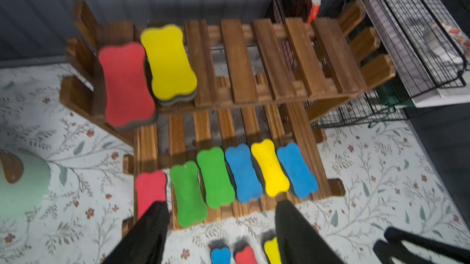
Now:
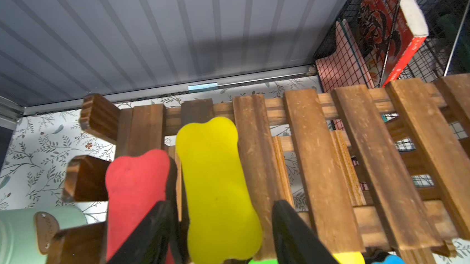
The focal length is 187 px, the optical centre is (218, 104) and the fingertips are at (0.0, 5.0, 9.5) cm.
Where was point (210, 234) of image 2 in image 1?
[166, 81]
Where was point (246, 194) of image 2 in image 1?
[189, 65]
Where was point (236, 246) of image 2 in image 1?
[182, 85]
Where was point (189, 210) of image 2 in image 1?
[152, 72]
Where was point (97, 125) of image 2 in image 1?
[85, 22]
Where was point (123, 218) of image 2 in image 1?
[116, 78]
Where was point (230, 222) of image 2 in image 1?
[178, 76]
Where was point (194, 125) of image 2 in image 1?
[153, 29]
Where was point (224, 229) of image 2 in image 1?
[175, 77]
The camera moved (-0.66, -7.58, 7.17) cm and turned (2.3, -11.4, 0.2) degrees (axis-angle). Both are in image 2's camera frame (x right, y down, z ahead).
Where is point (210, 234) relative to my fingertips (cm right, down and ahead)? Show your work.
Same point in image 1: (166, 81)
Lens distortion: small
Corrected for the turn = (166, 81) rotated by (-2.3, 11.4, -0.2) degrees = (205, 89)
Shift in y = 89 - 234 = -145 px
Pixels from centre = 89 - 104 = -15 px
Depth = (focal length * move down - pixels from centre * move ahead) / shift = (187 * (-7.58) - (-15) * 7.17) / (-145) = (-1417.46 - (-107.55)) / (-145) = -1309.91 / (-145) = 9.0 cm
Right of the camera ~ -0.4 cm
Down from the camera ~ 5.9 cm
From the fingertips = (right, down, depth) - fingertips = (-0.4, 5.9, 9.0) - (0.0, 5.0, 9.5) = (-0.4, 0.9, -0.5) cm
Would the fingertips close on that exact spot? yes
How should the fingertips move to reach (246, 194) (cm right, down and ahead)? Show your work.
Same point in image 1: (189, 65)
Lens distortion: small
Corrected for the turn = (189, 65) rotated by (-2.3, 11.4, -0.2) degrees = (226, 73)
Shift in y = 73 - 194 = -121 px
Pixels from centre = 73 - 104 = -31 px
Depth = (focal length * move down - pixels from centre * move ahead) / shift = (187 * (-7.58) - (-31) * 7.17) / (-121) = (-1417.46 - (-222.27)) / (-121) = -1195.19 / (-121) = 9.9 cm
Right of the camera ~ 1.5 cm
Down from the camera ~ 4.5 cm
From the fingertips = (right, down, depth) - fingertips = (1.5, 4.5, 9.9) - (0.0, 5.0, 9.5) = (1.5, -0.5, 0.4) cm
Would the fingertips close on that exact spot? maybe
